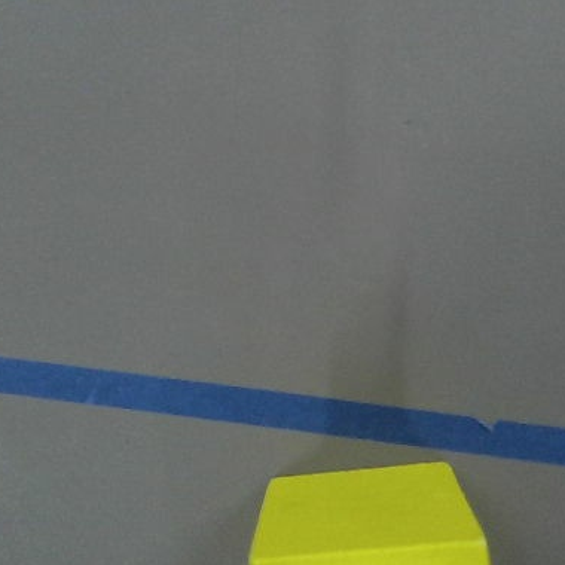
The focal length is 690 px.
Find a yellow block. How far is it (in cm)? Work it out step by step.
Location: (385, 530)
Opposite edges: (257, 527), (479, 527)
Apparent size = 479 - 257 = 222 px
Real size ≈ 5.0 cm
Depth = focal length × real size / apparent size = 690 × 5.0 / 222 = 15.5 cm
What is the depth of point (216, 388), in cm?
19.0
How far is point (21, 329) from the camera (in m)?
0.193
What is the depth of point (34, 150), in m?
0.192
